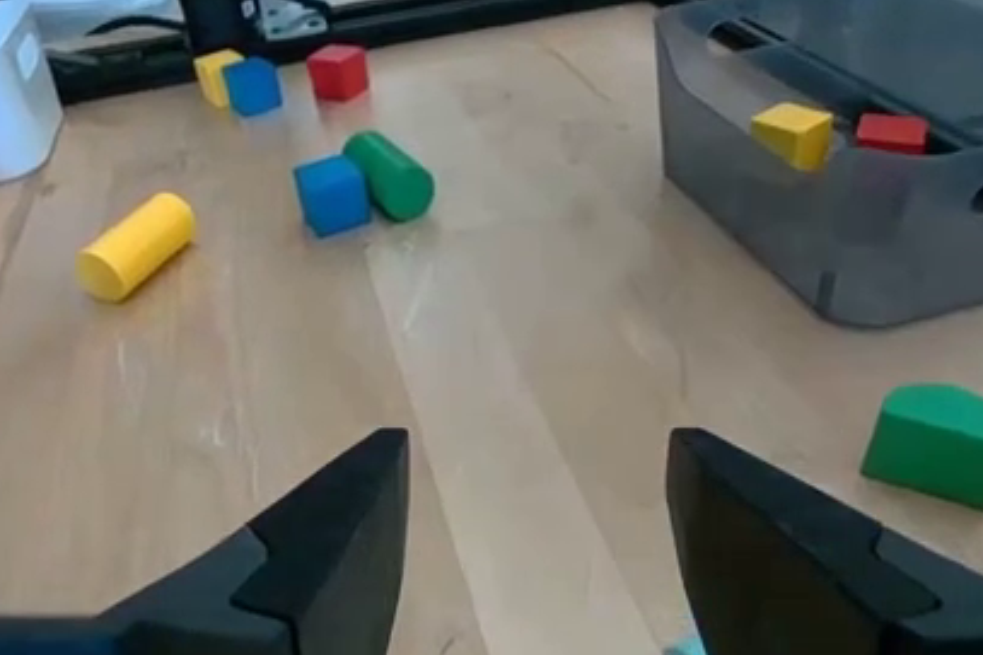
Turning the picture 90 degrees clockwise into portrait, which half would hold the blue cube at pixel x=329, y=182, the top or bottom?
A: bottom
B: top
B: top
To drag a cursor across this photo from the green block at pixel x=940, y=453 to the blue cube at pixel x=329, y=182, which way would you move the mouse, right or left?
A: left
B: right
A: left
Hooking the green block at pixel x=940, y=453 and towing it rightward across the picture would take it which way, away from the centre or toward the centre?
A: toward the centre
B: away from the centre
B: away from the centre
